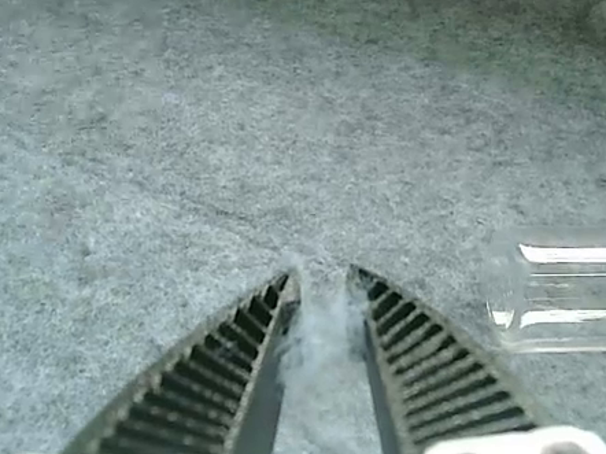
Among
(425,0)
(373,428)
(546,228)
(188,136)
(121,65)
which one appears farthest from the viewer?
(425,0)

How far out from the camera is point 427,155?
0.902 ft

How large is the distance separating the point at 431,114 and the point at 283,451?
6.73 inches

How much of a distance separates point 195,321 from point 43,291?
5.6cm

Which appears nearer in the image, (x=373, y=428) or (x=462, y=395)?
(x=462, y=395)

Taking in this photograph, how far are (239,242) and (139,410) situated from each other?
154mm

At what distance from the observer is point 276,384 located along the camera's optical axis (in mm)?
115

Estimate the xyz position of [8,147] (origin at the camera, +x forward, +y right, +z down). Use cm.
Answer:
(27.4, -12.7, -3.5)

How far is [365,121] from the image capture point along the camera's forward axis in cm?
28.9

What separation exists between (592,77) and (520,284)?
14.5 cm

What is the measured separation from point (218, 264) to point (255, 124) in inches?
3.09

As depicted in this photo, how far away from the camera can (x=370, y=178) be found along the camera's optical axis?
0.266 m

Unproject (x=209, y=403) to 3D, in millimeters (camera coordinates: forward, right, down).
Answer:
(96, -14, 26)

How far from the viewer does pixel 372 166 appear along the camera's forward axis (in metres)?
0.270

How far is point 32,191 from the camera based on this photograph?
259mm

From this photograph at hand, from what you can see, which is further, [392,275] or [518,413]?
[392,275]

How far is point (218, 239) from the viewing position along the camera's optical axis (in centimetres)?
24.6

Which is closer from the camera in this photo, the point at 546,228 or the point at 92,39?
the point at 546,228

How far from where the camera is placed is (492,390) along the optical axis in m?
0.092

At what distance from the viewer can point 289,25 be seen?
338 mm

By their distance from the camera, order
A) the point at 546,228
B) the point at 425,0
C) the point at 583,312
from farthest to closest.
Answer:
1. the point at 425,0
2. the point at 546,228
3. the point at 583,312

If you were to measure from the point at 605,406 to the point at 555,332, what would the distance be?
29mm

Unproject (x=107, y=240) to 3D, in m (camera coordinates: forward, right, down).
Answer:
(0.244, -0.075, 0.005)
